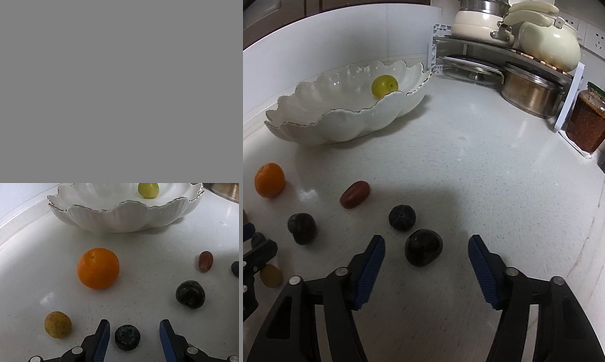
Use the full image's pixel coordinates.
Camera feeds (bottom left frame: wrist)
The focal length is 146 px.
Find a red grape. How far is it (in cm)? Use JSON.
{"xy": [205, 260], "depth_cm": 16.0}
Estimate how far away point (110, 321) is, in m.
0.134
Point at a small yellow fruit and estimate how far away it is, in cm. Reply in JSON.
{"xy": [57, 324], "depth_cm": 11.2}
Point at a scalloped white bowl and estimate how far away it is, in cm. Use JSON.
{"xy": [126, 213], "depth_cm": 14.7}
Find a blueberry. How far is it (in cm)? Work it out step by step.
Position in the image: (127, 337)
Opposite edges: (114, 338), (140, 338)
Size in the image = 140 - 114 = 26 px
Real size ~ 2.1 cm
Depth = focal length * real size / size in the image = 146 * 2.1 / 26 = 11.8 cm
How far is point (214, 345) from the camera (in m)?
0.114
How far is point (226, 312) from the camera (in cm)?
13.2
